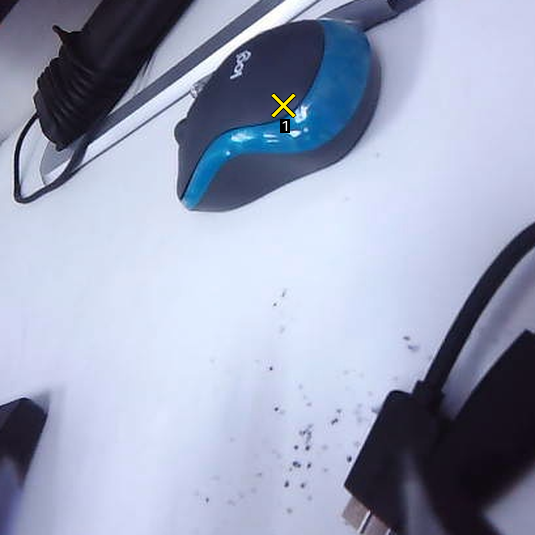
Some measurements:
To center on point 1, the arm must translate right.
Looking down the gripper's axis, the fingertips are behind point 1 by 118 mm.
